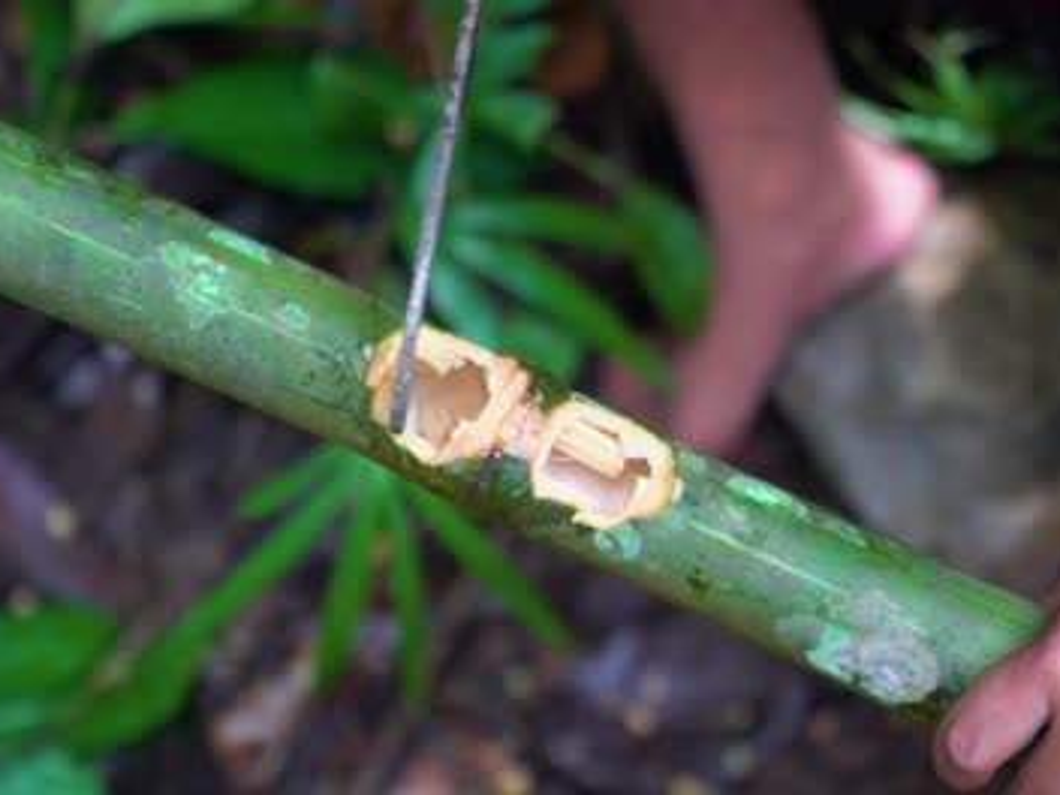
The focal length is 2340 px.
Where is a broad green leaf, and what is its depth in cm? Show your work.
Pixel: (257, 127)
Edges: (130, 106), (389, 167)
Apparent size = √((389 − 130)² + (167 − 106)²) = 266 px
True size ≈ 15.2 cm
Depth = focal length × true size ÷ apparent size = 2340 × 15.2 ÷ 266 = 133.7 cm
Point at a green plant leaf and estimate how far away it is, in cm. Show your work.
Pixel: (200, 630)
Edges: (82, 748), (350, 477)
Apparent size = √((350 − 82)² + (748 − 477)²) = 381 px
True size ≈ 21.3 cm
Depth = focal length × true size ÷ apparent size = 2340 × 21.3 ÷ 381 = 130.8 cm
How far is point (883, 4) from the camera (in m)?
1.430
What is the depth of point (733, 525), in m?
0.896
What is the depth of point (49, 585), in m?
1.366
